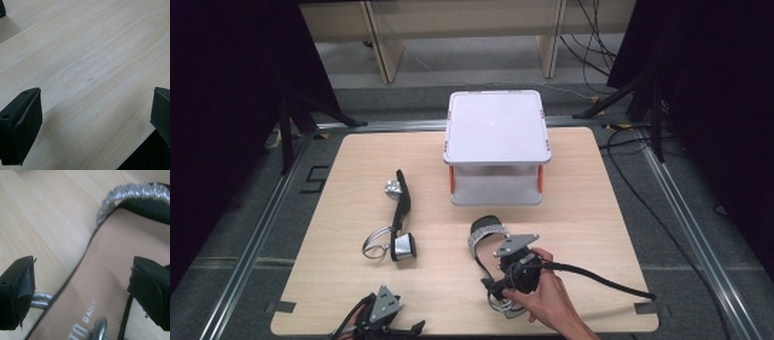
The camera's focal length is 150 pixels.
Let me know the depth of the surface at [3, 205].
Answer: 19.2 cm
Which is at less depth: the surface at [90, 196] or the tan insole at [138, 251]?
Answer: the tan insole at [138, 251]
Could you estimate how far the surface at [119, 241] is from the camera?
Answer: 16.9 cm
Can you tell me whether the surface at [116, 212] or the surface at [49, 276] is closer to the camera?
Answer: the surface at [49, 276]
please estimate depth for the surface at [36, 282]
Answer: 15.4 cm
